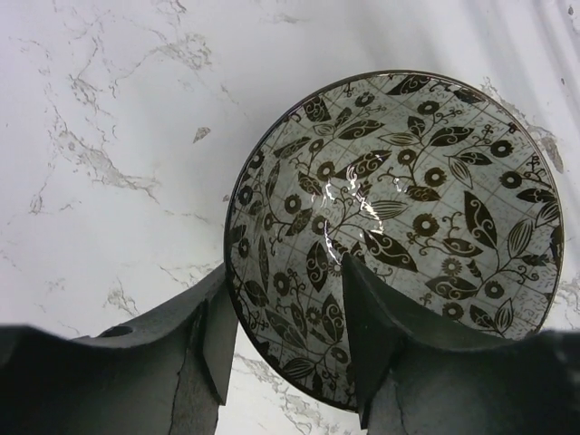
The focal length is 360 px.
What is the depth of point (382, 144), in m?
0.15
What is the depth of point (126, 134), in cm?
20.0
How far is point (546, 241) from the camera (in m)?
0.12
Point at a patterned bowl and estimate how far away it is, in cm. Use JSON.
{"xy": [401, 169], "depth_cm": 15.3}
